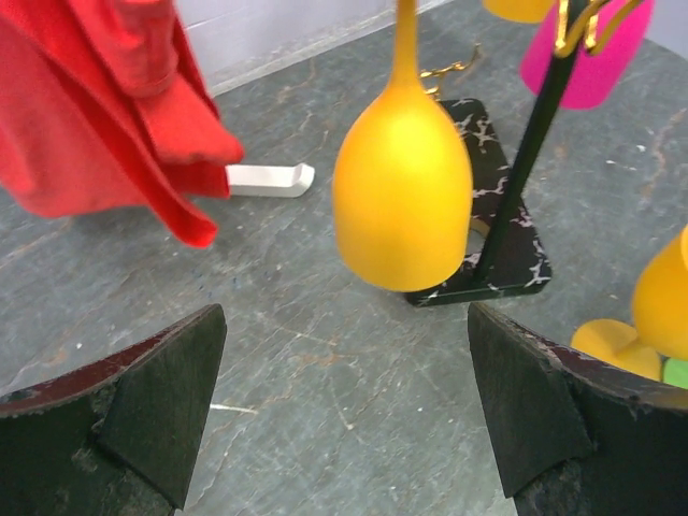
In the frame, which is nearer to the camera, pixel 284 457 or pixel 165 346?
pixel 165 346

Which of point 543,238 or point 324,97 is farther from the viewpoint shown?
point 324,97

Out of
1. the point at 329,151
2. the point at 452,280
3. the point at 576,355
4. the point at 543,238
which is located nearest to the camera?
the point at 576,355

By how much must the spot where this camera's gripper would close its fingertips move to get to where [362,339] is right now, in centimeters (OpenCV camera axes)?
(1.3, 5.6, 23.6)

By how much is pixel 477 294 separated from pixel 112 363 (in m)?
0.343

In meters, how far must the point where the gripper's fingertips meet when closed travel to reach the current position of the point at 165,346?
0.064

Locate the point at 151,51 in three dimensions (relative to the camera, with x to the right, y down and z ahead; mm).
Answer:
(-99, -102, 206)

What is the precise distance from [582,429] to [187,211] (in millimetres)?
303

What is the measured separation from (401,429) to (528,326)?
0.150 m

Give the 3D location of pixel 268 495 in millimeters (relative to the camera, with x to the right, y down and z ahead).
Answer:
(-64, 185, 323)

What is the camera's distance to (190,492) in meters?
0.326

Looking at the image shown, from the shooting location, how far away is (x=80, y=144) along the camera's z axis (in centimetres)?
31.2

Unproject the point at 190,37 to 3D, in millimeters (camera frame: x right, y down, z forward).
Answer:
(-194, -267, 505)

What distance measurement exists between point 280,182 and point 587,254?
1.077 ft

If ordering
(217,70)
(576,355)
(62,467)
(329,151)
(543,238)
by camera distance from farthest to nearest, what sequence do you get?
(217,70) → (329,151) → (543,238) → (576,355) → (62,467)

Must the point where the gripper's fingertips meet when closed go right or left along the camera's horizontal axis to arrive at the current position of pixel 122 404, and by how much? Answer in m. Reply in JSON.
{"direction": "left", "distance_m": 0.043}

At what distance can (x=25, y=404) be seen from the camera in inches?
2.68

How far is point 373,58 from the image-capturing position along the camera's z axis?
600 millimetres

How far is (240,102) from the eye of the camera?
0.563 m

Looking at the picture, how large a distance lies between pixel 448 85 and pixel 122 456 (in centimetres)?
58.0

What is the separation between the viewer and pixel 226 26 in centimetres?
51.8

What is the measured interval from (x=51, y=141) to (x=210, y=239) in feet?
0.442

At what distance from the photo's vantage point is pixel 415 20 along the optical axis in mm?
161

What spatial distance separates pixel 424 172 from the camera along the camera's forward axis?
0.621ft

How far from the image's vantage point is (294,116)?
54.4 cm

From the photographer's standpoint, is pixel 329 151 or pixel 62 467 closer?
pixel 62 467

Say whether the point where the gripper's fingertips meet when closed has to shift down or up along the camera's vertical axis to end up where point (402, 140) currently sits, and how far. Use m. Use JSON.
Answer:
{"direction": "up", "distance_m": 0.071}
